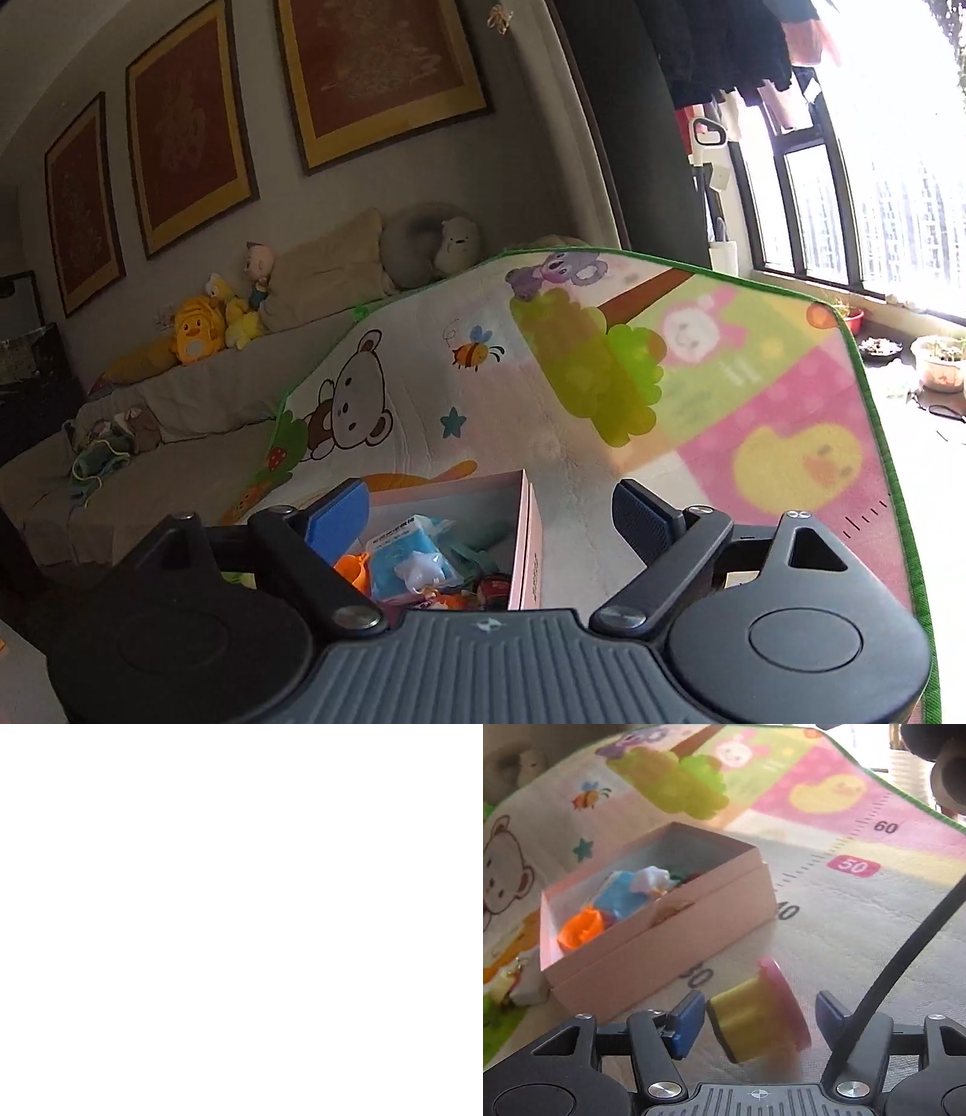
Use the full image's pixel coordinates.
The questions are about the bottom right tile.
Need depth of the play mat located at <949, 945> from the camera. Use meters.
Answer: 0.194 meters
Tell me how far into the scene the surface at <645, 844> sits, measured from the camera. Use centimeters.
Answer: 39.6 centimeters
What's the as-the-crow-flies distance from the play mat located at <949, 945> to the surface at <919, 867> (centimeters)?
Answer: 12.4 centimeters
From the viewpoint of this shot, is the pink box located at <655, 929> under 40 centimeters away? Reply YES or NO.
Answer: YES
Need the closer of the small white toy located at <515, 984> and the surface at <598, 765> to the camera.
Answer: the small white toy located at <515, 984>
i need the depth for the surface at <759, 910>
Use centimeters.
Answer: 27.6 centimeters
